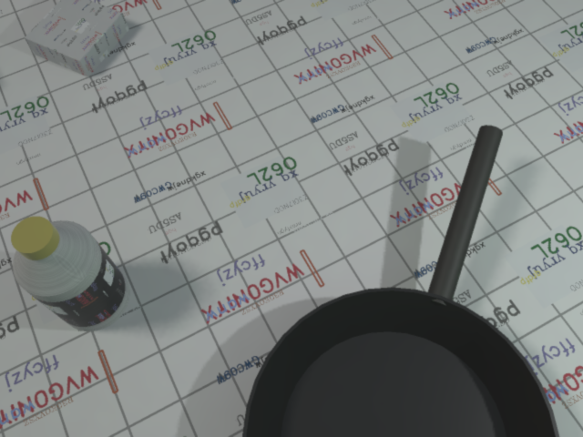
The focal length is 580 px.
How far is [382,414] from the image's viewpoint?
0.49 metres

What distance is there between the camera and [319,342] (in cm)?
50.5

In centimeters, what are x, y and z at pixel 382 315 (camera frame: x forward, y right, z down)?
(50.9, 7.9, 8.5)

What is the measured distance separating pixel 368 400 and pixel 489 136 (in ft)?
0.85

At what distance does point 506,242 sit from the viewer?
560mm

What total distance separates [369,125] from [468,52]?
157 millimetres

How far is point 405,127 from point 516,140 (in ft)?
0.38

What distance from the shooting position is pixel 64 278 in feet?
1.46

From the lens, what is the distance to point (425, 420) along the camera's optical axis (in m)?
0.48

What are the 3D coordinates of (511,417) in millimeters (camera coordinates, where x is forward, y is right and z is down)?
(475, 180, 163)

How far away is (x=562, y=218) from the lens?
1.868 ft

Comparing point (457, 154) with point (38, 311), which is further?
point (457, 154)

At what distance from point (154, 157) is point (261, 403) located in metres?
0.29

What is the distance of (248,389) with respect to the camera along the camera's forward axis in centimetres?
50.6

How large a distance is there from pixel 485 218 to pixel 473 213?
2.75 inches

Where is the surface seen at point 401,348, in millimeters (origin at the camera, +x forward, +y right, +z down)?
(513, 97, 114)

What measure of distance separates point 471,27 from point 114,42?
0.42 m

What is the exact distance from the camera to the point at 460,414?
486 millimetres

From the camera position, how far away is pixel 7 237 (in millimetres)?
581
